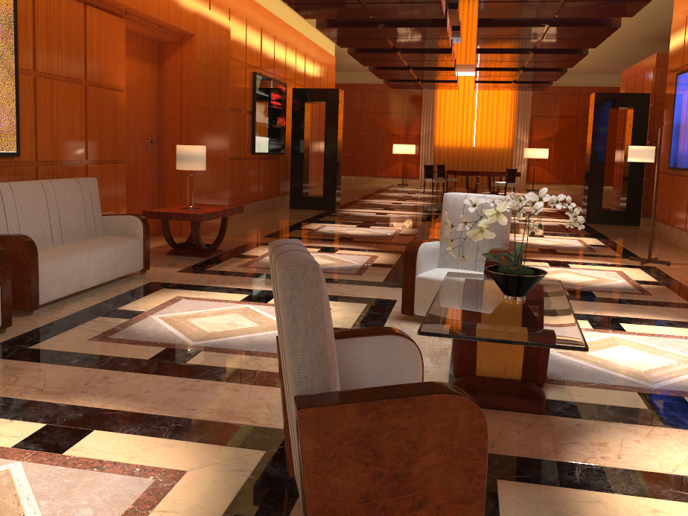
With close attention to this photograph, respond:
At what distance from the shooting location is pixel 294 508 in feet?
7.94

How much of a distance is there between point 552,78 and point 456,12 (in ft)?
15.7

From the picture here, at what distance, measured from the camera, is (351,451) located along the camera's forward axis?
1.90m

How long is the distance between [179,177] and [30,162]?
317 centimetres

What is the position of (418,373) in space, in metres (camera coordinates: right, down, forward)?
(0.29, 0.44, 2.57)

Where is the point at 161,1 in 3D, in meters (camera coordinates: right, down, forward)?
(-2.17, -3.04, 7.65)

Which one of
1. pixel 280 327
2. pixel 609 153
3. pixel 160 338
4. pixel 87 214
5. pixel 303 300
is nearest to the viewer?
pixel 303 300

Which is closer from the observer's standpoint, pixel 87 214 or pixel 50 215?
pixel 50 215

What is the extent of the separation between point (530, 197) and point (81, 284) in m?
3.66

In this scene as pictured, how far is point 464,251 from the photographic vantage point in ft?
17.0

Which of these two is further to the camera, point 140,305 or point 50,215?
point 50,215

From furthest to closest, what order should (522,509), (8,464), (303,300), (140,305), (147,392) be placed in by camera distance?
(140,305), (147,392), (8,464), (522,509), (303,300)

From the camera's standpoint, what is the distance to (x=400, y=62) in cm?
1488

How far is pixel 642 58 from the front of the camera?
747 inches

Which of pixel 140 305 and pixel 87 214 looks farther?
pixel 87 214

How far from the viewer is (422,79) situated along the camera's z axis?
1816cm

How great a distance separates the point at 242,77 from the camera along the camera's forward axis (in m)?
11.0

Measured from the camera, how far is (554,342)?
2854 mm

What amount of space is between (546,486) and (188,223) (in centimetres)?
721

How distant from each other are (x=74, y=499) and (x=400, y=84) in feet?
61.1

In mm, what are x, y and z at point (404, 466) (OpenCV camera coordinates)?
(174, 597, 1933)

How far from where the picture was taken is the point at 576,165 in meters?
23.5

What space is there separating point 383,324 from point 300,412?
312 cm
